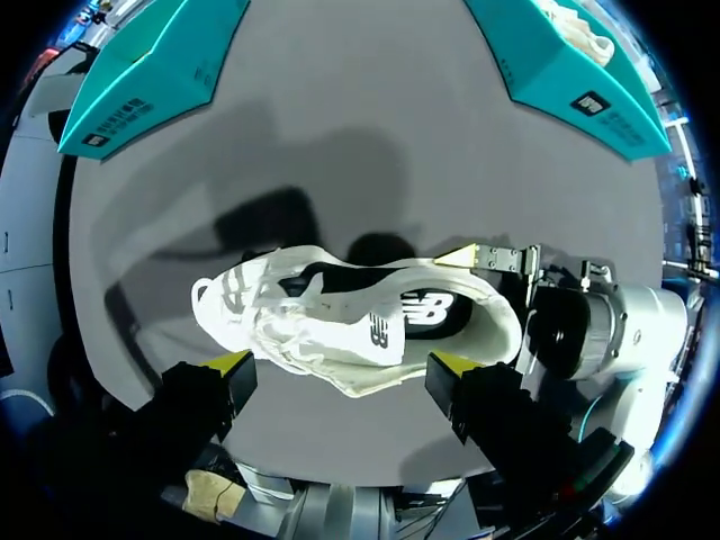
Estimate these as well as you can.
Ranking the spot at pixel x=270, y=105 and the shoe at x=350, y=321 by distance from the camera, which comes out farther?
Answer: the spot at pixel x=270, y=105
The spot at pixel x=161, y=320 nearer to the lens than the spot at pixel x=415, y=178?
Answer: no
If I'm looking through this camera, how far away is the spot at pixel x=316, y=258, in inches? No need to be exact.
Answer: 9 in
